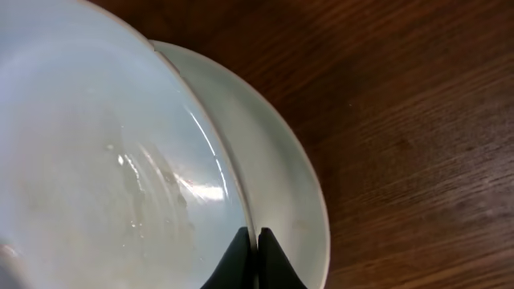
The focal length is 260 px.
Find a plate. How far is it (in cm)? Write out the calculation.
Position in the image: (284, 196)
Endpoints: (205, 57), (326, 273)
Apparent size = √((326 − 205)² + (273 − 57)²) = 248 px
Real size ≈ 13.1 cm
Distance = focal length × real size ÷ apparent size = 260 × 13.1 ÷ 248 = 13.7 cm
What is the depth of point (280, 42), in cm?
12.5
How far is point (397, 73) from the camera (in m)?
0.119
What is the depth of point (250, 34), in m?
0.127
